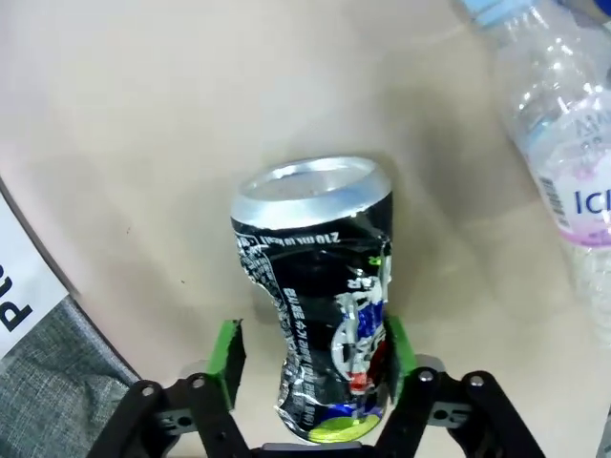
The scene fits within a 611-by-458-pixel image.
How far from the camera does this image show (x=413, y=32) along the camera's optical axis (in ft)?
0.342

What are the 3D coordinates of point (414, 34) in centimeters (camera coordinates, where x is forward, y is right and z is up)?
(10.4, 3.9, 7.3)

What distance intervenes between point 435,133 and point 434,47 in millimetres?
33

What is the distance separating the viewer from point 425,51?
106 millimetres

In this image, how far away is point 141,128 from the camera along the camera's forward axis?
0.439 ft

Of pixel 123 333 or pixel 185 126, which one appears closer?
pixel 185 126

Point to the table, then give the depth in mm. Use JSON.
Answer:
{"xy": [143, 143], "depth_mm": 137}

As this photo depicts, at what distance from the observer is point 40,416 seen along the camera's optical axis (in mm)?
137

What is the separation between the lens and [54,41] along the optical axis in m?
0.118

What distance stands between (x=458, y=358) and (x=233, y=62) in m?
0.176

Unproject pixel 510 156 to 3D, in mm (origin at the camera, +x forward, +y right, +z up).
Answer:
(117, 81, 32)

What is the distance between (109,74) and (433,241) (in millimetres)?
161

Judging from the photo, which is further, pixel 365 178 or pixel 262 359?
pixel 262 359

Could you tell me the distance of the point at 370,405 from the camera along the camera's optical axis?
0.126 m

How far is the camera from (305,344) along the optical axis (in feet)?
0.384

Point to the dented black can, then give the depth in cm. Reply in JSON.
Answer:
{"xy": [315, 277], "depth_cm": 10.1}

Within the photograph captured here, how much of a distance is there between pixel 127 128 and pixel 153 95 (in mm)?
20

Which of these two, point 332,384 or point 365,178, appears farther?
point 332,384

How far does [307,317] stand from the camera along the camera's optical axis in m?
0.111
